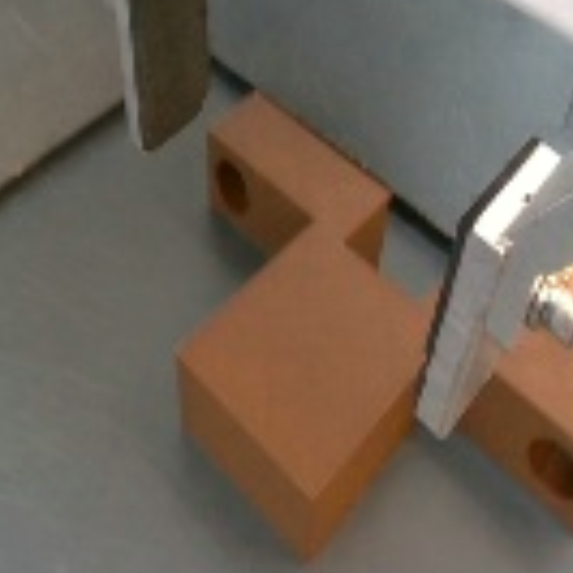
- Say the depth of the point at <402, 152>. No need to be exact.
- 31 centimetres
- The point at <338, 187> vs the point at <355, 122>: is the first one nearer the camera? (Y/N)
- Y
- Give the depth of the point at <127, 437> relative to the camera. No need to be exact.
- 24 centimetres
